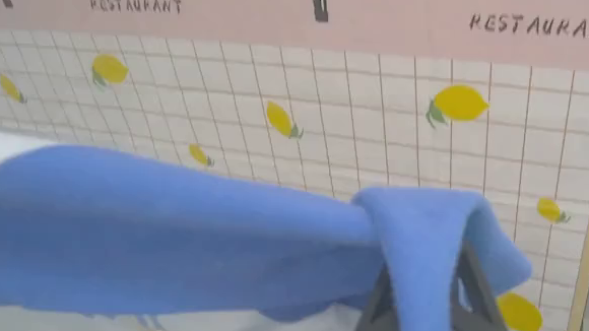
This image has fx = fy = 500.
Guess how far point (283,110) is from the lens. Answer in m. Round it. I'd say 0.79 meters.
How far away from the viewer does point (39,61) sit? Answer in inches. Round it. Approximately 40 inches.
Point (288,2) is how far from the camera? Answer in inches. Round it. Approximately 28 inches.
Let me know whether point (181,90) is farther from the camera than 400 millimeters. yes
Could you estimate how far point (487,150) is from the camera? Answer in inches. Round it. It's about 25 inches away.
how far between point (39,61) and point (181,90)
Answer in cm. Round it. 31 centimeters or so.
